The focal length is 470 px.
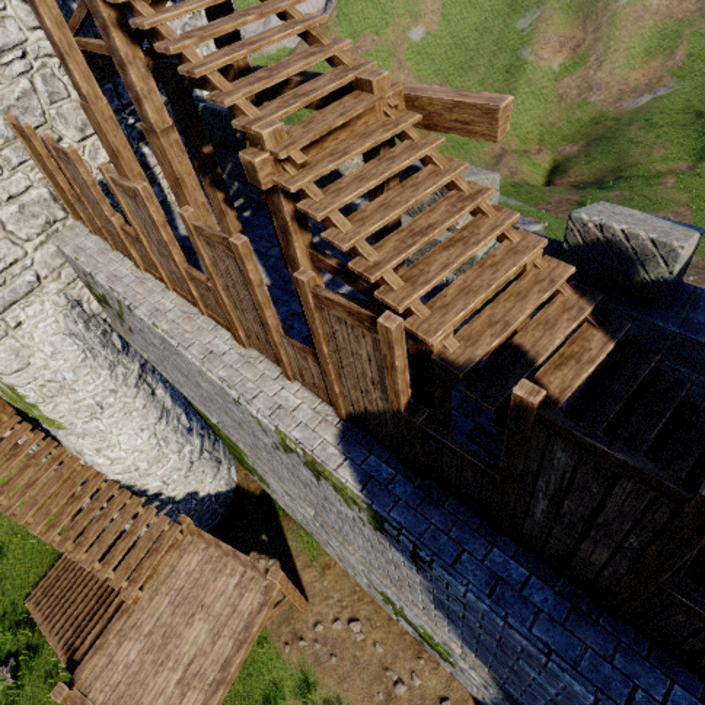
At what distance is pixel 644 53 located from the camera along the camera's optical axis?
41453 millimetres

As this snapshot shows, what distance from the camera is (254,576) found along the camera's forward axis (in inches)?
458

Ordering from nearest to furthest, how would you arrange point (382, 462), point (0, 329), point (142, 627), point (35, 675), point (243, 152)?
point (243, 152), point (382, 462), point (0, 329), point (142, 627), point (35, 675)

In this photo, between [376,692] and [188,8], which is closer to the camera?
[188,8]

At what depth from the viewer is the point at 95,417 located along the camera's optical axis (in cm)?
1110

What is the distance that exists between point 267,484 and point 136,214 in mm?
9862

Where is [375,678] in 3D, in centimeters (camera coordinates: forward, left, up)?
(1265, -58, -827)

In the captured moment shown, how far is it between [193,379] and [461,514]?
16.1 ft

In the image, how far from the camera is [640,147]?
36038 millimetres

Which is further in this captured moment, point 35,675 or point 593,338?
point 35,675

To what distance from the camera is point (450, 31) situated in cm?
4793

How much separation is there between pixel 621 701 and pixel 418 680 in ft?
33.8

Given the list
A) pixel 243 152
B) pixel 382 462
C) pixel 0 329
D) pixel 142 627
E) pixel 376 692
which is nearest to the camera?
pixel 243 152

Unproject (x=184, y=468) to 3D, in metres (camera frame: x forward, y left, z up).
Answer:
(13.40, 4.72, -3.19)

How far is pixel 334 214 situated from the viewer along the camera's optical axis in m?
4.35

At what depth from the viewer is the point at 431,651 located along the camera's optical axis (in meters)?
12.1

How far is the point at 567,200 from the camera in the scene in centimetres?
3468

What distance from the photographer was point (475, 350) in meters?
4.14

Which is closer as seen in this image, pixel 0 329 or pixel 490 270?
pixel 490 270

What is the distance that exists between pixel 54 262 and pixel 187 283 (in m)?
4.95

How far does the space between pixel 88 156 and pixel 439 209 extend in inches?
332

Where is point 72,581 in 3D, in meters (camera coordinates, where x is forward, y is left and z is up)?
(13.95, 8.02, -6.49)

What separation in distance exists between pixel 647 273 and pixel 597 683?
4.37 m
